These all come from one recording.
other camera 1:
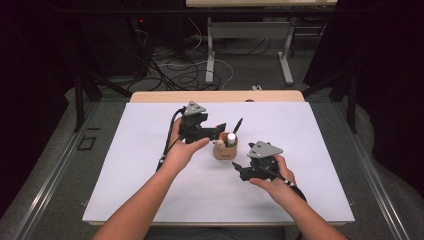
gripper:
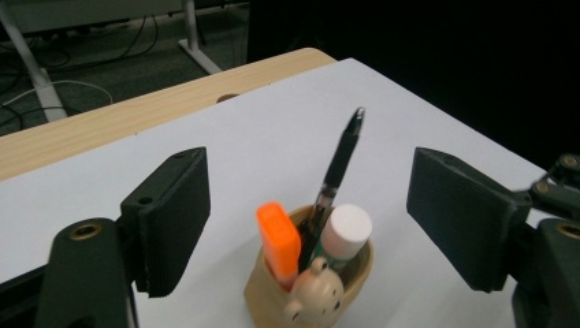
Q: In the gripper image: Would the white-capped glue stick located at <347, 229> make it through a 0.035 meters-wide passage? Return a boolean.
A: true
